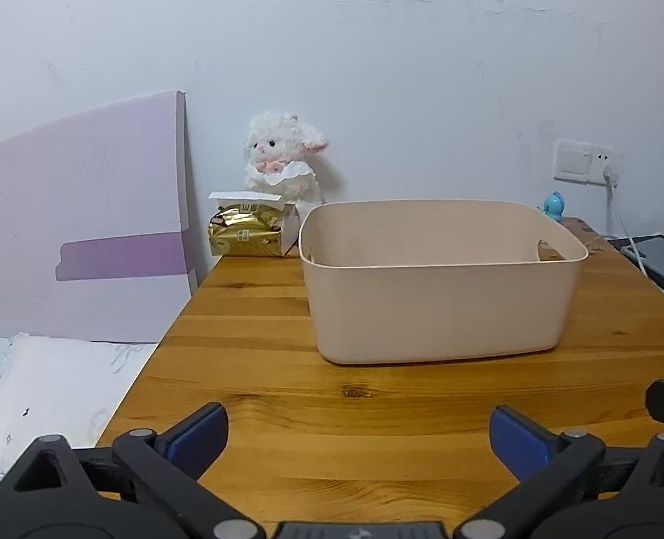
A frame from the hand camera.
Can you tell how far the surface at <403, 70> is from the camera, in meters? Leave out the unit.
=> 0.762
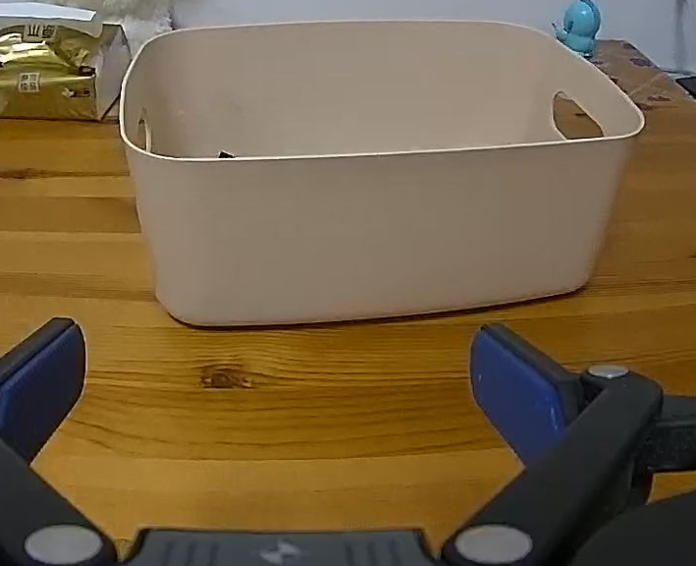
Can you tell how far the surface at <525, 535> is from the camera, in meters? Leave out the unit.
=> 0.068
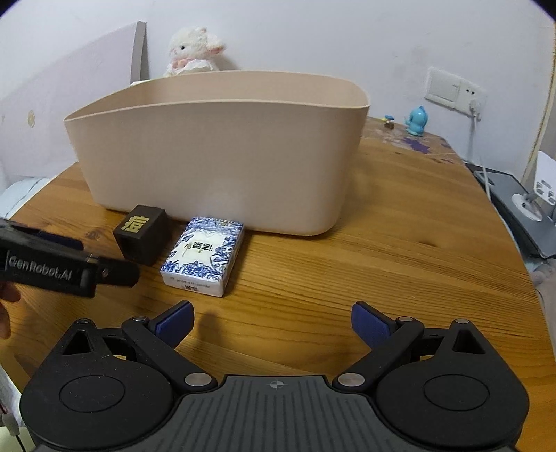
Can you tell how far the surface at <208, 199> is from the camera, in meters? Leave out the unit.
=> 0.201
